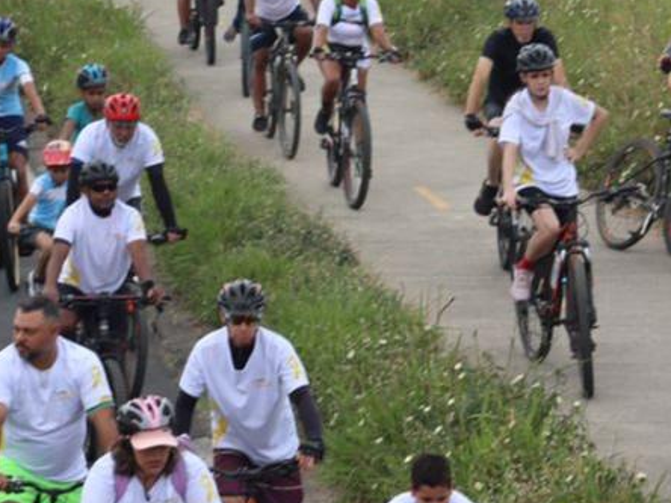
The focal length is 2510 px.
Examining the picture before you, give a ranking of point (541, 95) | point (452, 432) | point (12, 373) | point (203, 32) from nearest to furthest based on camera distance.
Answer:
point (12, 373)
point (452, 432)
point (541, 95)
point (203, 32)

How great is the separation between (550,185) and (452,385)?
231 centimetres

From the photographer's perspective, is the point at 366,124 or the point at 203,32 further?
the point at 203,32

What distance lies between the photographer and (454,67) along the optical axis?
2605 centimetres

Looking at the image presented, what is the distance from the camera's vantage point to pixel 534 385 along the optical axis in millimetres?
15462

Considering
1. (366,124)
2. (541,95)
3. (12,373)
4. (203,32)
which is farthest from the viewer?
(203,32)

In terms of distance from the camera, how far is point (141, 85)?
25.1 meters

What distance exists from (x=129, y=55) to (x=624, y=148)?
7617 mm

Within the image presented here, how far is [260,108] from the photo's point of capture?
24044 millimetres

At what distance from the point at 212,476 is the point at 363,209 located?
403 inches

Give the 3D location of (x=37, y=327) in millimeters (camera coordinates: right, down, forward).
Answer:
(-1442, 365, 12085)

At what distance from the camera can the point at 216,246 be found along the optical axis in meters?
19.4

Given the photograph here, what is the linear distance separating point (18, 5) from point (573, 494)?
16.8 metres

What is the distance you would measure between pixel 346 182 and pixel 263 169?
0.81m

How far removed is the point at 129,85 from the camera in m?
25.1

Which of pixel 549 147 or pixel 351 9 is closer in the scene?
pixel 549 147

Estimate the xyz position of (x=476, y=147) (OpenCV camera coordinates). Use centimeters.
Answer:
(134, -99, 2406)

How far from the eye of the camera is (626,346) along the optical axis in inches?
696

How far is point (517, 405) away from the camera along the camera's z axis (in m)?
14.9

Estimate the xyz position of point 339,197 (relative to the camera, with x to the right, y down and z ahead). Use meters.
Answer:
(0.03, -0.47, 21.96)

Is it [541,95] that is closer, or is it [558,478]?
[558,478]

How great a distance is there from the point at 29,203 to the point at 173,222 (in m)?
1.44

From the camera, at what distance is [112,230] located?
1523 centimetres
